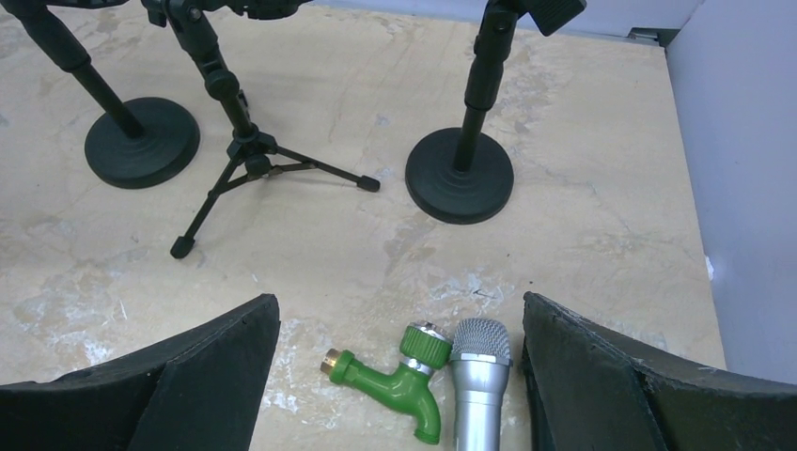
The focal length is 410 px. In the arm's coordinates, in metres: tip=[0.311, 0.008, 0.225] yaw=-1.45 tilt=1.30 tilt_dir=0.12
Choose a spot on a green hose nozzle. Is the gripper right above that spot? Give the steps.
Green hose nozzle: at (399, 389)
Where the gripper would land: (398, 379)
Error right in the picture ≈ 0.000 m
Error up in the picture ≈ -0.007 m
Picture right, in the arm's axes = (cos(yaw), sin(yaw)) = (cos(-1.45), sin(-1.45)) = (0.121, -0.993)
Picture up, in the arm's axes = (-sin(yaw), cos(yaw)) = (0.993, 0.121)
Move = error right × picture right + error up × picture up = 0.000 × (0.121, -0.993) + (-0.007) × (0.993, 0.121) = (-0.007, -0.001) m
Target = tip + move = (0.311, 0.008) + (-0.007, -0.001) = (0.304, 0.007) m
Length of the move = √((-0.007)² + (-0.001)²) = 0.007 m
Lined up (within 0.02 m)? 0.007 < 0.02, so yes
